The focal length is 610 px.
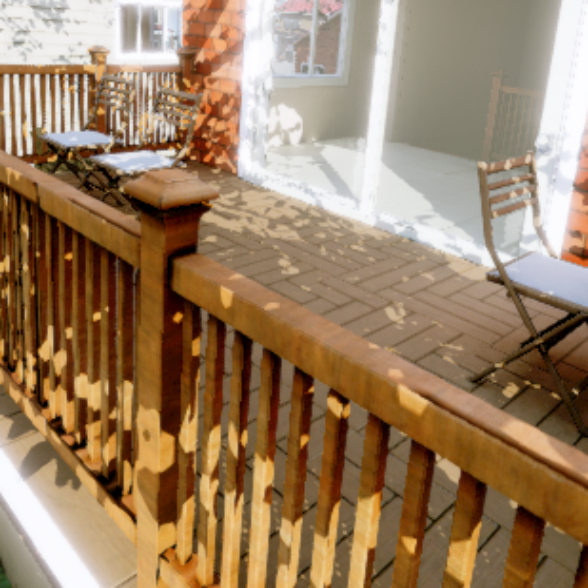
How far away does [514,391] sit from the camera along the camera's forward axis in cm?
270

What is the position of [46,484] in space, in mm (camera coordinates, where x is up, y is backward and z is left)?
(-564, -2050, 764)

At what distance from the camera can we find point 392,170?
632 centimetres

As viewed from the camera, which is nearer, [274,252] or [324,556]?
[324,556]

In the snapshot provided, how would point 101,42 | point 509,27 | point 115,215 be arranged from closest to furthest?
point 115,215, point 509,27, point 101,42

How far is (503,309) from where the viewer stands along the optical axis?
3425 mm

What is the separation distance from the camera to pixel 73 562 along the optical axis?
186 cm

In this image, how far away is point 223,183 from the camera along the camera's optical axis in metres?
5.35

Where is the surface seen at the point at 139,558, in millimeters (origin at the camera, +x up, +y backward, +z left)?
(-630, -1671, 379)

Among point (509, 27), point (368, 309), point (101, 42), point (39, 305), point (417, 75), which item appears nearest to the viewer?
point (39, 305)

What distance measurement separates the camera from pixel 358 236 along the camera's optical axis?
4.33 meters

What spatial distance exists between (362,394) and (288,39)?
78292 millimetres

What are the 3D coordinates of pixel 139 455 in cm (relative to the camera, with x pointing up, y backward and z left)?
(-37, -155, 36)

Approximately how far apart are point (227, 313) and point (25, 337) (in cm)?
115

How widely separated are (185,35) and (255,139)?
1376 millimetres

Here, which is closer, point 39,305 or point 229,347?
point 39,305

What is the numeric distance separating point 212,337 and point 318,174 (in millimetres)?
4855

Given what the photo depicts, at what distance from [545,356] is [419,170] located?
4.25 m

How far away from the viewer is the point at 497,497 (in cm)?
214

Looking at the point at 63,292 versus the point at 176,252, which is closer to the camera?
the point at 176,252

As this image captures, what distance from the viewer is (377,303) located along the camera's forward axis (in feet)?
11.1

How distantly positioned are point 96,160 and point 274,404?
123 inches

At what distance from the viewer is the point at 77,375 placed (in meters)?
1.81
